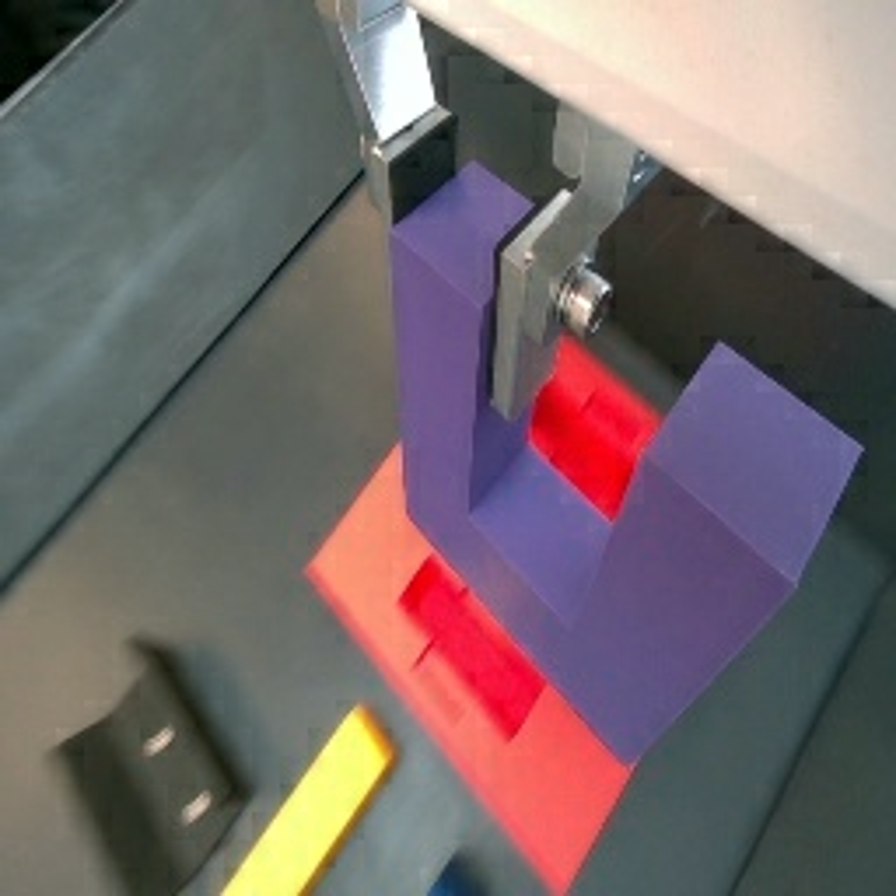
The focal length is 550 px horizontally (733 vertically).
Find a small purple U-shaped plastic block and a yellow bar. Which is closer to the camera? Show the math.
Small purple U-shaped plastic block: pixel (631, 617), depth ≈ 13.4 cm
Yellow bar: pixel (355, 761), depth ≈ 37.1 cm
Comparison: 13.4 < 37.1
Closer to the camera: small purple U-shaped plastic block
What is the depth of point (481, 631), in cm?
40.3
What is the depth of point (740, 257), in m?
0.377
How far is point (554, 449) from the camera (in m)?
0.448
